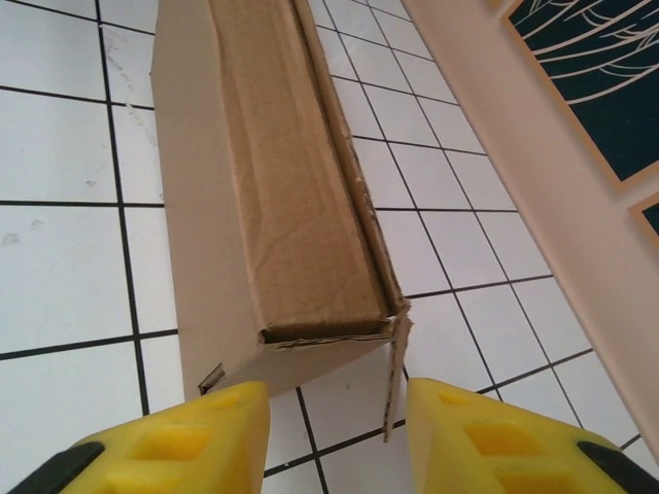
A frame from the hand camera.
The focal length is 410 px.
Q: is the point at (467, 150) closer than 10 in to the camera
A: no
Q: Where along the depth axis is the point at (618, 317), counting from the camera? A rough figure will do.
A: 20 in
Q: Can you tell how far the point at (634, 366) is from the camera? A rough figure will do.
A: 19 in
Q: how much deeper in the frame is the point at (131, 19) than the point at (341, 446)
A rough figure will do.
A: 4 in
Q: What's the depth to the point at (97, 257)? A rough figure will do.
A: 10 in
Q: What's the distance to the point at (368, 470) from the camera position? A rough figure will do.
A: 11 in
